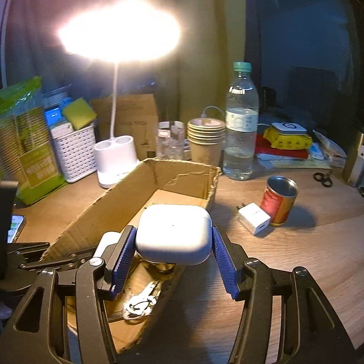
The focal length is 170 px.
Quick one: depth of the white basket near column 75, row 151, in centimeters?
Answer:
32.6cm
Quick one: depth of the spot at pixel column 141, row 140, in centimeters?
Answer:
39.9cm
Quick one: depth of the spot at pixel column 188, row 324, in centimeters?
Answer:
13.8cm
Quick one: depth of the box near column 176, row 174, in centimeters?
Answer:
29.6cm
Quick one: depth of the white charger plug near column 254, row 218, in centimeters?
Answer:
23.5cm
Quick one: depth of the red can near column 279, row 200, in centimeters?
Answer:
21.9cm
